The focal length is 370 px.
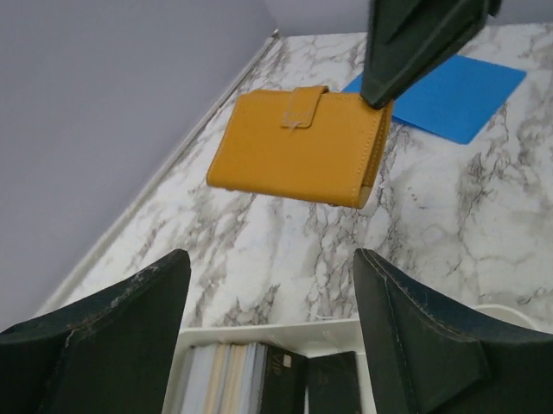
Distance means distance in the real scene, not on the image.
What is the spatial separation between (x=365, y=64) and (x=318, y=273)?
28.6cm

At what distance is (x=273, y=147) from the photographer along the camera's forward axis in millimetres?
232

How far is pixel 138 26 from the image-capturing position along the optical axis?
642 millimetres

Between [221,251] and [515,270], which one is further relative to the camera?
[221,251]

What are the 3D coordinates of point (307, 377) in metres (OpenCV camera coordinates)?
(0.031, 0.174, 0.377)

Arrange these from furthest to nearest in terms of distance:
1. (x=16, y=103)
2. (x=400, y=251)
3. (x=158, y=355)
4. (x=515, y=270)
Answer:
(x=16, y=103)
(x=400, y=251)
(x=515, y=270)
(x=158, y=355)

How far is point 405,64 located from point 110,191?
584 millimetres

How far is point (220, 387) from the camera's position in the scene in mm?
354

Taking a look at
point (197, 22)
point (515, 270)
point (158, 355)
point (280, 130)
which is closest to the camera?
point (158, 355)

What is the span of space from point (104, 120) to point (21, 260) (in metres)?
0.253

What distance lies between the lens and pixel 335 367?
1.214 feet

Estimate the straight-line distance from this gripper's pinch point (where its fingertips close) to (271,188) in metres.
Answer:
0.078

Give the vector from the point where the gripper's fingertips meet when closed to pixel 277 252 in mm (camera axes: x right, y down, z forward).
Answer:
(3, 40, 346)

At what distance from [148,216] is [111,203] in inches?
3.11

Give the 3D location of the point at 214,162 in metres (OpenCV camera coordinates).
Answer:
(-0.040, -0.029, 0.247)

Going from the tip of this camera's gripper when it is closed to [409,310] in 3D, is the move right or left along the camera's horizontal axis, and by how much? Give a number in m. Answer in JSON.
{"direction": "right", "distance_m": 0.032}

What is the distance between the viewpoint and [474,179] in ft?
1.475

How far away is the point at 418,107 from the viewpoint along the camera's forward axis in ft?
1.804

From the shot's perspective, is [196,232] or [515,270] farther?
[196,232]

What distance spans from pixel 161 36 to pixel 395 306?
2.340 ft

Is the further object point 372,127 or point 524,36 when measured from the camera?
point 524,36

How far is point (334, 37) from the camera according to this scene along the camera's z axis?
784 millimetres

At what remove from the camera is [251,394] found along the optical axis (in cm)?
33.9

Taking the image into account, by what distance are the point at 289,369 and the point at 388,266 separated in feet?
0.941

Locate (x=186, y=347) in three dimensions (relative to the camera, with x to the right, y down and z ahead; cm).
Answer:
(-9.4, 14.7, 39.2)

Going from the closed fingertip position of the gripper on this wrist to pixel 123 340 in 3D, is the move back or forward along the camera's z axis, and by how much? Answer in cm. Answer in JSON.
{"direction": "back", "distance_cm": 6.2}

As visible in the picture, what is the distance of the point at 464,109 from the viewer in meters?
0.520
